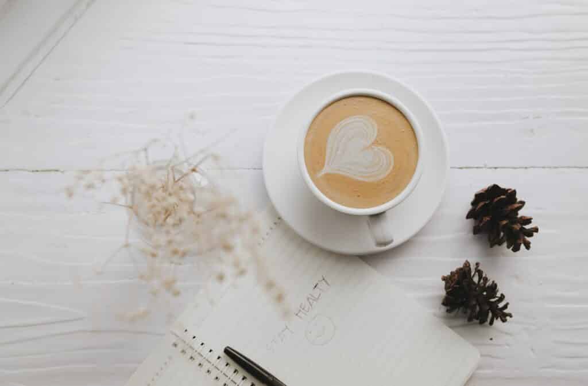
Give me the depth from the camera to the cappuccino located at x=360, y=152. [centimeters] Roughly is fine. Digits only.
62
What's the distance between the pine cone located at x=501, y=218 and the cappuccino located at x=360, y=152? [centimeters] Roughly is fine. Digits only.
13
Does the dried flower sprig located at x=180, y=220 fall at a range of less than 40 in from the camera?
yep
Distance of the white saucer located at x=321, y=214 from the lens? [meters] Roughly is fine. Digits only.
0.65
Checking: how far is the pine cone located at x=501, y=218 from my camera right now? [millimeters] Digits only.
659
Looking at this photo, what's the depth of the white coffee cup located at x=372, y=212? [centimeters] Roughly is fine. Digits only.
61
